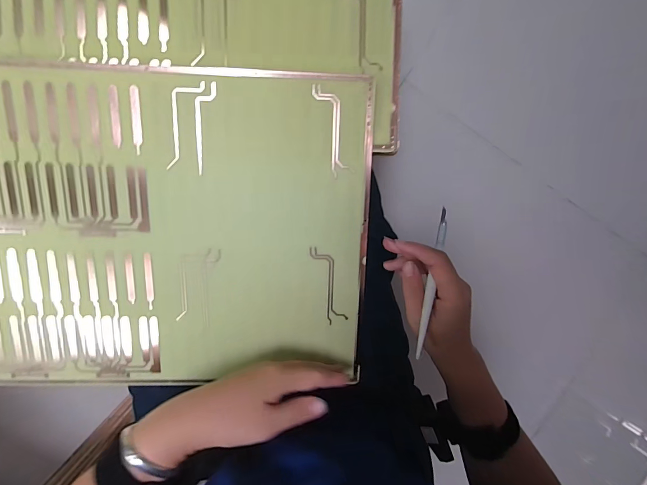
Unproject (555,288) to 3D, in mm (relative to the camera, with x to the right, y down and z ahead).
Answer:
(855, 170, 1236)

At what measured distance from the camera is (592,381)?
51.51 inches

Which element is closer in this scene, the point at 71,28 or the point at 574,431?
the point at 71,28

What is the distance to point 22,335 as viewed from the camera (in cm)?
35.9

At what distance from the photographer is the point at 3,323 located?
1.172 ft

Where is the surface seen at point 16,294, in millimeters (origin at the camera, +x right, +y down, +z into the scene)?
(-319, 55, 349)

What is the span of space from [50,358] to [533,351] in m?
1.582

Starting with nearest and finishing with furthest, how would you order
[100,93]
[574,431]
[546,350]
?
[100,93] < [574,431] < [546,350]

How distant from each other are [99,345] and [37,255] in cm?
11.2

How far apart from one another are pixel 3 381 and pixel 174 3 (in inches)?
17.29

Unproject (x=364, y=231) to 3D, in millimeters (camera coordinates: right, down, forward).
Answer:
(43, -12, 354)

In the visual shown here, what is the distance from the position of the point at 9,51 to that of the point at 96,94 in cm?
9.4

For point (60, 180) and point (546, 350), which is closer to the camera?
point (60, 180)

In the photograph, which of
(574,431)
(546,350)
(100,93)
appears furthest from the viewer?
(546,350)

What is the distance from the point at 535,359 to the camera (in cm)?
138.3

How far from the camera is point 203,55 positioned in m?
0.325

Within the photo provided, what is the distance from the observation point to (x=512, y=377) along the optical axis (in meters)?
1.432

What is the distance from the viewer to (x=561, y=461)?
122.8 centimetres

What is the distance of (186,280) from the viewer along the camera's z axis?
0.357 metres

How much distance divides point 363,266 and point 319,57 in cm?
21.7

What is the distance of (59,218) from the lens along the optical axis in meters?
0.335

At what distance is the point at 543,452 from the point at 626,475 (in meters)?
0.276

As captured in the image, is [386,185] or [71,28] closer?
[71,28]
